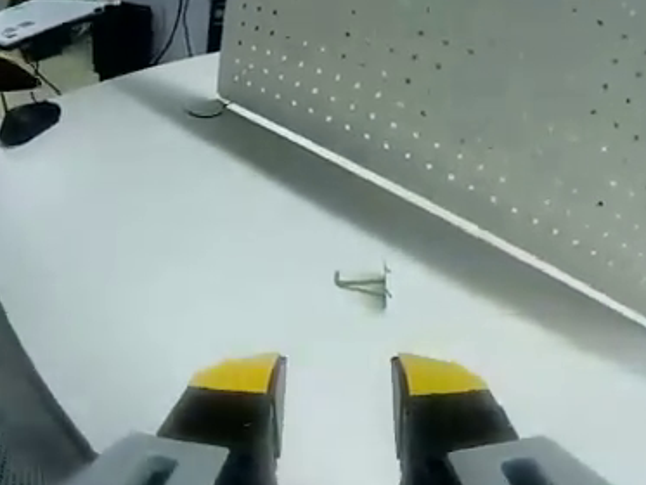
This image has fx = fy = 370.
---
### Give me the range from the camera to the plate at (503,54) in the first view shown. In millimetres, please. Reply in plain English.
Somewhere near 266 millimeters.

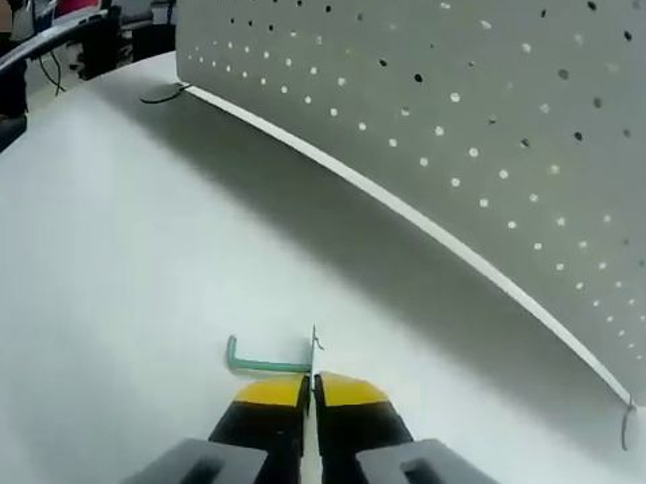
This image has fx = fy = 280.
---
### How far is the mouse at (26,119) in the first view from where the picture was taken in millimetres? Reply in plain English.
The camera is 341 millimeters from the mouse at (26,119) in the first view.

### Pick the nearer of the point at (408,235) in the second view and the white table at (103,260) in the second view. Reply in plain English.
That would be the white table at (103,260) in the second view.

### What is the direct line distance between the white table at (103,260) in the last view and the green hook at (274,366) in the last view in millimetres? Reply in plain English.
Straight line: 125 millimeters.

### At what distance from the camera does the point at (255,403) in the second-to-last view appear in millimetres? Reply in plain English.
Close to 77 millimeters.

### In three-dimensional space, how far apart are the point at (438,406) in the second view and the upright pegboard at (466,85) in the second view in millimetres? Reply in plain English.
Straight line: 183 millimeters.

